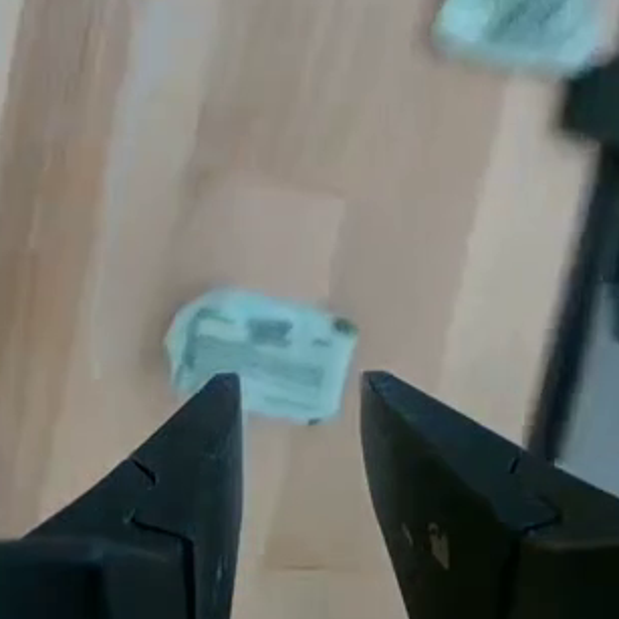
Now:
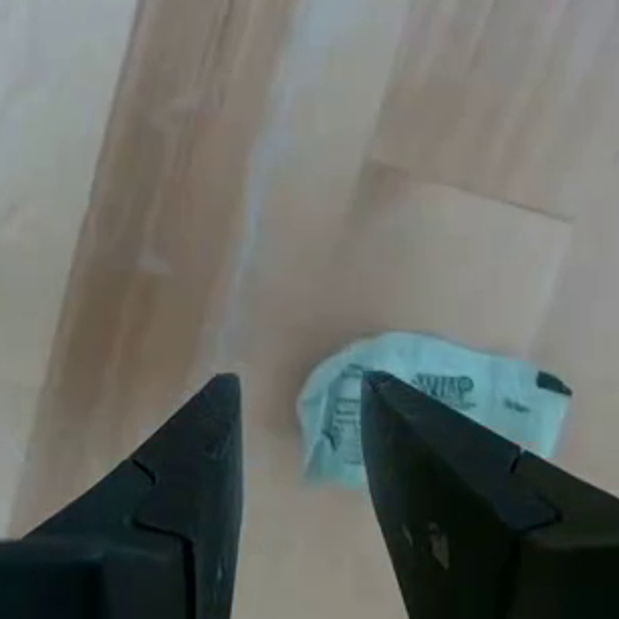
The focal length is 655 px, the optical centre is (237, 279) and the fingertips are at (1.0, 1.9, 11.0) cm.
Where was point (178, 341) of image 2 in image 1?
[65, 304]
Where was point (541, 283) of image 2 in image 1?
[327, 246]
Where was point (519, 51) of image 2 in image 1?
[291, 75]
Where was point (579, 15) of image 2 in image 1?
[329, 50]
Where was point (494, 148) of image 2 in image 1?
[282, 146]
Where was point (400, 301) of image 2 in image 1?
[230, 264]
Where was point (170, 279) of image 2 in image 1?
[50, 255]
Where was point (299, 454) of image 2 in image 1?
[166, 381]
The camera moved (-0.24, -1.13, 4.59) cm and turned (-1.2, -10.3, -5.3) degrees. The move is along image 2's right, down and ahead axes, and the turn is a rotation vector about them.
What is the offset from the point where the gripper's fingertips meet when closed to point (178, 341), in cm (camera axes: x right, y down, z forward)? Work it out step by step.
Match in image 1: (65, 304)
Lens distortion: small
Without the rotation = (65, 304) rotated by (1.2, 10.3, 5.3) degrees = (185, 280)
Disparity in y = 280 - 341 = -61 px
Pixels from centre = 280 - 279 = 1 px
Depth = (focal length × move down - pixels from centre × move ahead) / disparity = (655 × (-1.13) - 1 × 4.59) / (-61) = (-740.15 - 4.59) / (-61) = -744.74 / (-61) = 12.2 cm
Right of the camera = (x - centre x) × depth / focal length = (178 - 237) × 12.2 / 655 = -1.1 cm
Down from the camera = (y - centre y) × depth / focal length = (341 - 279) × 12.2 / 655 = 1.2 cm
From the fingertips = (right, down, depth) - fingertips = (-1.1, 1.2, 12.2) - (1.0, 1.9, 11.0) = (-2.1, -0.7, 1.2) cm
Between the fingers? maybe
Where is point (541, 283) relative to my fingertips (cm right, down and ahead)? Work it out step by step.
Match in image 1: (327, 246)
Lens distortion: small
Without the rotation = (327, 246) rotated by (1.2, 10.3, 5.3) degrees = (455, 245)
Disparity in x = 455 - 541 = -86 px
Pixels from centre = 455 - 237 = 218 px
Depth = (focal length × move right - pixels from centre × move ahead) / disparity = (655 × (-0.24) - 218 × 4.59) / (-86) = (-157.2 - 1000.62) / (-86) = -1157.82 / (-86) = 13.5 cm
Right of the camera = (x - centre x) × depth / focal length = (541 - 237) × 13.5 / 655 = 6.3 cm
Down from the camera = (y - centre y) × depth / focal length = (283 - 279) × 13.5 / 655 = 0.1 cm
From the fingertips = (right, down, depth) - fingertips = (6.3, 0.1, 13.5) - (1.0, 1.9, 11.0) = (5.3, -1.8, 2.5) cm
Between the fingers? no
